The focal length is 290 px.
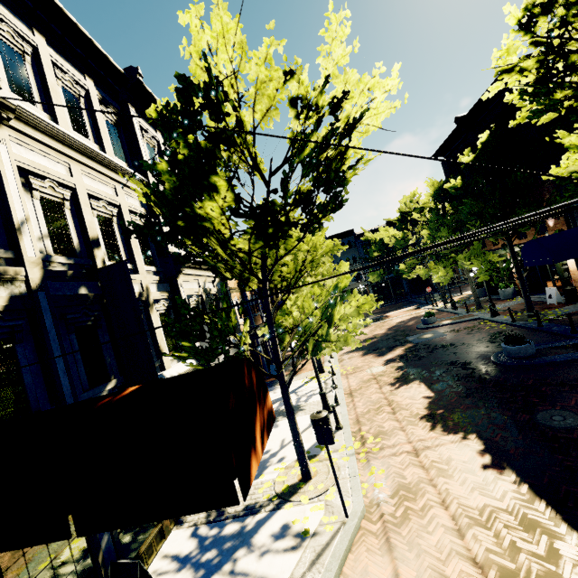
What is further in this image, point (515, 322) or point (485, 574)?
point (515, 322)

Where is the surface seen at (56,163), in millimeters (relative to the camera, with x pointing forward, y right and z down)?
(6945, -5589, -3006)

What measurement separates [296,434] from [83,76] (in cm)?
1245

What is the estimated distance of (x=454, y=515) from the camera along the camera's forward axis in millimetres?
5664

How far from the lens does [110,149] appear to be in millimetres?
9156

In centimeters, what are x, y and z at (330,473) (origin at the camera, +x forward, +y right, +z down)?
(770, 112, 492)

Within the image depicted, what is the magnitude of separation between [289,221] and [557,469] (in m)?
7.58

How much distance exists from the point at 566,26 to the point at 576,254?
9.36m

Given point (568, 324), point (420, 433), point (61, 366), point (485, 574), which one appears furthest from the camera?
point (568, 324)

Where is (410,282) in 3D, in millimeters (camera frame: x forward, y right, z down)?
(44281, 18612, -1038)

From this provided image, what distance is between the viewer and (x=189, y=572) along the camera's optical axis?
593cm

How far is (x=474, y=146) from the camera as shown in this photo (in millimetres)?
21672

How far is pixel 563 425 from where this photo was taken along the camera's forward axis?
7230mm

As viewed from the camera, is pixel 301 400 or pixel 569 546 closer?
pixel 569 546

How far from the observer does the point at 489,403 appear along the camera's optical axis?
30.1 feet

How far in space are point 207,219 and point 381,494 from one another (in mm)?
7334

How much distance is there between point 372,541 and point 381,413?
5.23 meters

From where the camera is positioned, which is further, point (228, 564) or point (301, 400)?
point (301, 400)

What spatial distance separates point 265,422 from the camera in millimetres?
4297

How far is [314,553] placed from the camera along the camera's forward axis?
555 cm

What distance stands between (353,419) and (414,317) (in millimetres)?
18388

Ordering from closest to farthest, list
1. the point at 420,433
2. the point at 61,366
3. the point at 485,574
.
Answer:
1. the point at 485,574
2. the point at 61,366
3. the point at 420,433

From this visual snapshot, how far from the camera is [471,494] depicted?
6.02 metres
